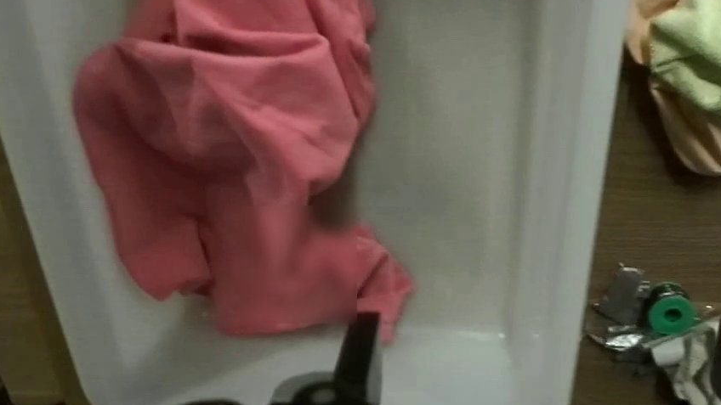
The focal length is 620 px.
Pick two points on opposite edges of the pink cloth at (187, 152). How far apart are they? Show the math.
Actual span ≈ 14.1 cm
Endpoints: (91, 166), (361, 128)
Span in pixels = sqrt((361 - 91)^2 + (166 - 128)^2) = 273 px
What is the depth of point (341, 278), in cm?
35.8
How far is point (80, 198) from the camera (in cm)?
31.9
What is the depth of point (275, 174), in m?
0.296
